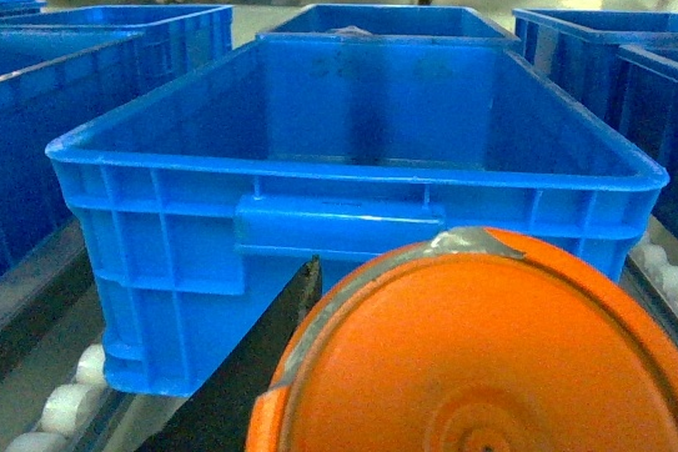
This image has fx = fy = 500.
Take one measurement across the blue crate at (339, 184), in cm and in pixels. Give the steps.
Physical size ≈ 32.7 cm
Endpoints: (89, 252), (591, 116)
Apparent size = √((591 - 89)² + (252 - 116)²) = 520 px
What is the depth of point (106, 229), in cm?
27.2
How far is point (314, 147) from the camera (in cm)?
67.5
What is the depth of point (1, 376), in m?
0.347
